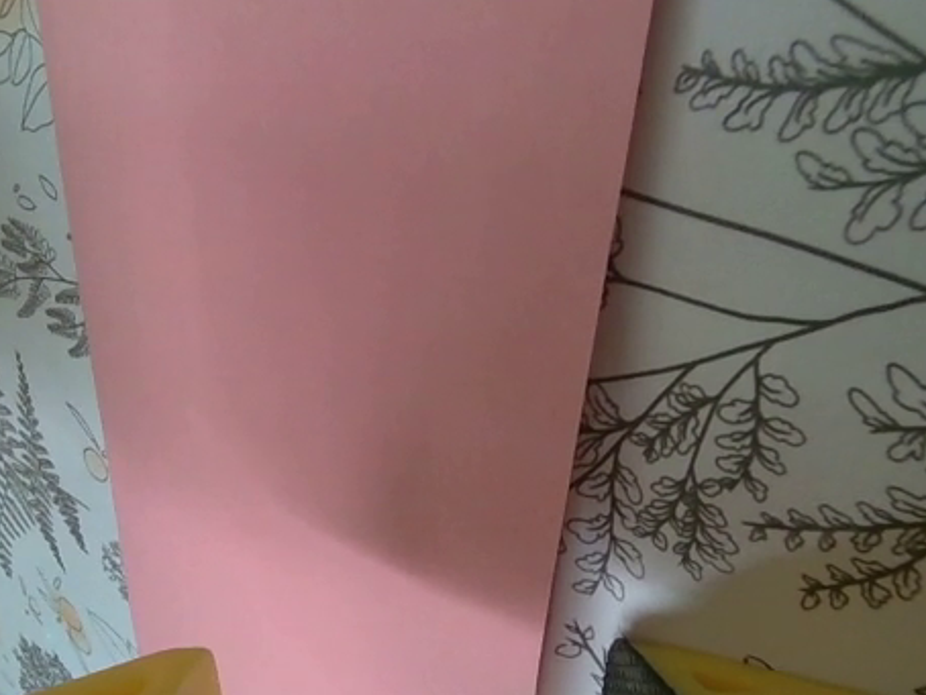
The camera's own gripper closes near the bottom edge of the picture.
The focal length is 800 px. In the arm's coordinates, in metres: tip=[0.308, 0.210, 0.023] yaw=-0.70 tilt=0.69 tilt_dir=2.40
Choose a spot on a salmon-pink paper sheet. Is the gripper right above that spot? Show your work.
Salmon-pink paper sheet: at (345, 102)
Spot straight below the gripper: (487, 618)
Error right in the picture ~ -0.019 m
Error up in the picture ~ 0.063 m
Picture right, in the arm's axes = (cos(yaw), sin(yaw)) = (cos(-0.70), sin(-0.70)) = (0.765, -0.644)
Picture up, in the arm's axes = (-sin(yaw), cos(yaw)) = (0.644, 0.765)
Move = error right * picture right + error up * picture up = -0.019 * (0.765, -0.644) + 0.063 * (0.644, 0.765) = (0.026, 0.060) m
New position = tip + move = (0.308, 0.210) + (0.026, 0.060) = (0.334, 0.270) m
Distance to move = sqrt(0.026**2 + 0.060**2) = 0.065 m
Lined up (within 0.02 m)? 0.065 >= 0.02, so no
